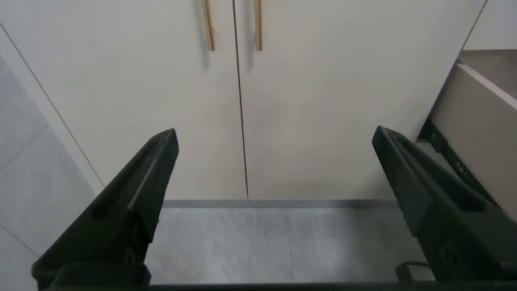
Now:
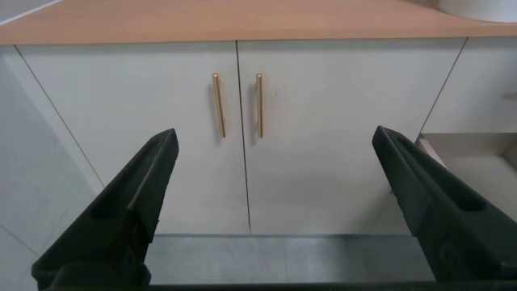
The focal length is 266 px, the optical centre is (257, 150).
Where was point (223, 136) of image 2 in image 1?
[212, 49]
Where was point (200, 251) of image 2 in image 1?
[191, 224]
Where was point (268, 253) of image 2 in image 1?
[269, 225]
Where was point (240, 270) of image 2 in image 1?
[236, 243]
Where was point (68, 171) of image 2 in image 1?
[23, 107]
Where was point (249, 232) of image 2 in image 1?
[247, 198]
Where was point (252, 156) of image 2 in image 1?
[249, 86]
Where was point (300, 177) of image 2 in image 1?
[307, 118]
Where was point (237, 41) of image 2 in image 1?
out of view
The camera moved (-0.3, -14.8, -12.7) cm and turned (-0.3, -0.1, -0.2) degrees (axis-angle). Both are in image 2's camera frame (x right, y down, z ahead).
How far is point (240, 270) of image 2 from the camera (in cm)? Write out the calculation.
Match in image 1: (236, 243)
Lens distortion: small
Without the rotation = (236, 243) rotated by (0.3, 0.1, 0.2) degrees = (236, 241)
Disparity in y = 241 - 270 = -29 px
Pixels from centre = 241 - 150 = 91 px
Depth = (focal length * move down - pixels from centre * move ahead) / disparity = (266 * (-14.8) - 91 * (-12.7)) / (-29) = (-3936.8 - (-1155.7)) / (-29) = -2781.1 / (-29) = 95.9 cm
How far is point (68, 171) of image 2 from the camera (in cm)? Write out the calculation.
Match in image 1: (23, 107)
Lens distortion: small
Without the rotation = (23, 107) rotated by (0.3, 0.1, 0.2) degrees = (24, 105)
Disparity in y = 105 - 171 = -66 px
Pixels from centre = 105 - 150 = -45 px
Depth = (focal length * move down - pixels from centre * move ahead) / disparity = (266 * (-14.8) - (-45) * (-12.7)) / (-66) = (-3936.8 - 571.5) / (-66) = -4508.3 / (-66) = 68.3 cm
